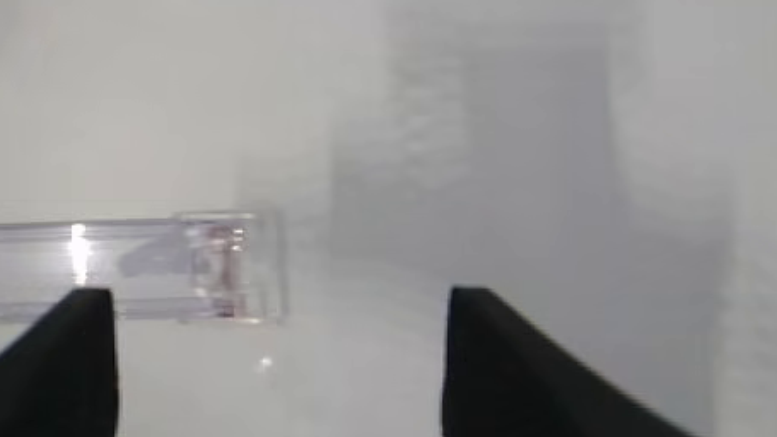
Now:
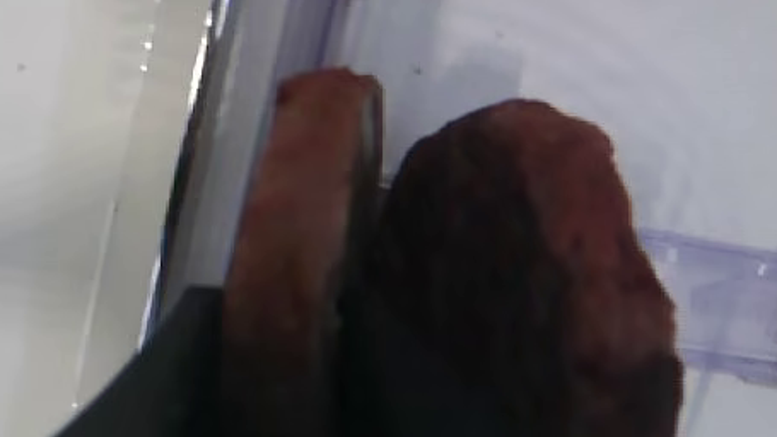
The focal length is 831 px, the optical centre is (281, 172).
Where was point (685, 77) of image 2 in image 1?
[38, 111]
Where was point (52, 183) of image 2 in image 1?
out of view
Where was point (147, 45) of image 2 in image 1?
out of view
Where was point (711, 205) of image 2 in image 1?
[97, 194]
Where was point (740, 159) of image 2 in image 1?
[105, 157]
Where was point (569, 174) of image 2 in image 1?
out of view
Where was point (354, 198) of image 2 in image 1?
out of view
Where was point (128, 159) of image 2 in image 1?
out of view
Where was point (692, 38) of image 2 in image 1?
[32, 85]
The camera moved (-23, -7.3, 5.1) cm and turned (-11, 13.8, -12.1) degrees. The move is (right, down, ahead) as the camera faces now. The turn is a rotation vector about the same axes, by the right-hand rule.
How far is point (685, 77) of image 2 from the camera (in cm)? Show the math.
Match in image 1: (38, 111)
Lens distortion: small
With the camera's turn undone = (38, 111) rotated by (11, -13.8, 12.1) degrees = (-176, -151)
Parallax in x = -176 - 685 = -861 px
Pixels from centre = -176 - 281 = -457 px
Depth = (focal length · move right - pixels from centre · move ahead) / parallax = (831 · (-23) - (-457) · 5.1) / (-861) = (-19113 - (-2330.7)) / (-861) = -16782.3 / (-861) = 19.5 cm
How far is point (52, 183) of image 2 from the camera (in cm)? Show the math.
Match in image 1: out of view, so can't triangulate
Depth ≈ 17.3 cm
